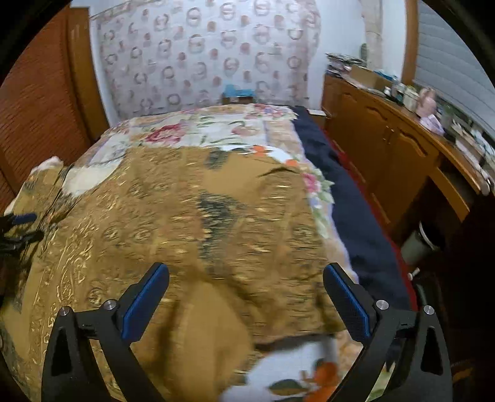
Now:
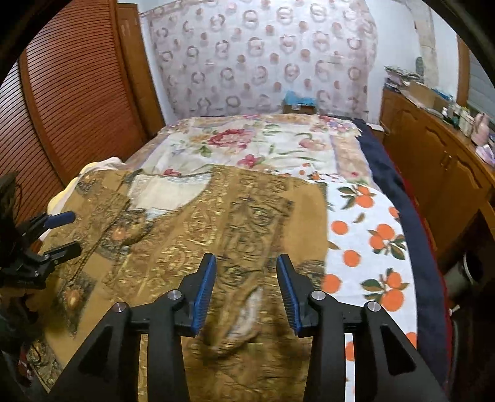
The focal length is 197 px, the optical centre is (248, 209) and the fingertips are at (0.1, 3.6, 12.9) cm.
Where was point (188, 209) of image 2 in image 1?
[102, 186]
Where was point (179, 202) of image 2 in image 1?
[97, 182]
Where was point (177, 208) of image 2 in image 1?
[94, 187]
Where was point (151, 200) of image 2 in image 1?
[77, 185]
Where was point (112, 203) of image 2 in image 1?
[49, 195]
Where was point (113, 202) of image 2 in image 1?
[50, 194]
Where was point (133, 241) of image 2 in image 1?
[59, 218]
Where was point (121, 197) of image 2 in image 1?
[56, 189]
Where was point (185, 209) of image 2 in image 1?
[100, 187]
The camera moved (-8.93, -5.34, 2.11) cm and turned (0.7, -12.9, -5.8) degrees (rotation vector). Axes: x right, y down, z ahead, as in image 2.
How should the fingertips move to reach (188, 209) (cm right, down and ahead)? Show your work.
Match in image 1: (102, 186)
Lens distortion: too large to triangulate
Depth: about 24.0 cm
Right of the camera: about -7.5 cm
Down from the camera: about 0.0 cm
From the fingertips = (right, down, depth) - fingertips = (-7.5, 0.0, 24.0) - (0.1, 3.6, 12.9) = (-7.6, -3.6, 11.1) cm
Between the fingers? no
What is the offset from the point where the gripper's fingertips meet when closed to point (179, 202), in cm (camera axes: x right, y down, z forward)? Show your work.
Match in image 1: (97, 182)
Lens distortion: too large to triangulate
Depth: about 25.0 cm
Right of the camera: about -9.1 cm
Down from the camera: about -1.0 cm
From the fingertips = (right, down, depth) - fingertips = (-9.1, -1.0, 25.0) - (0.1, 3.6, 12.9) = (-9.2, -4.6, 12.1) cm
Between the fingers? no
